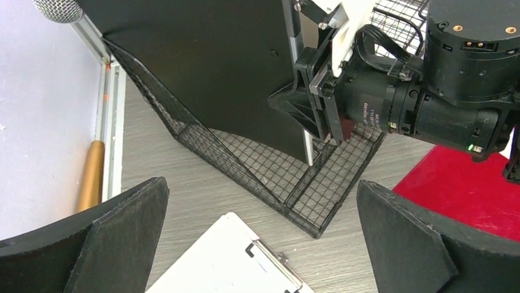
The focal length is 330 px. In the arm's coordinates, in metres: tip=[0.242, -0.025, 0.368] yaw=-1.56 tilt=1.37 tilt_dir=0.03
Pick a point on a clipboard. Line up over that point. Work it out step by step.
Clipboard: at (230, 285)
Where the gripper would land: (289, 275)
Gap right in the picture ≈ -0.084 m
Gap up in the picture ≈ -0.011 m
Picture right, in the arm's axes = (cos(yaw), sin(yaw)) = (cos(-1.56), sin(-1.56)) = (0.011, -1.000)
Picture up, in the arm's axes = (-sin(yaw), cos(yaw)) = (1.000, 0.011)
Move = gap right × picture right + gap up × picture up = -0.084 × (0.011, -1.000) + (-0.011) × (1.000, 0.011) = (-0.012, 0.084) m
New position = tip + move = (0.242, -0.025) + (-0.012, 0.084) = (0.230, 0.059) m
Length of the move = √((-0.012)² + 0.084²) = 0.085 m
Lined up to begin with (within 0.02 m)? 0.085 ≥ 0.02, so no
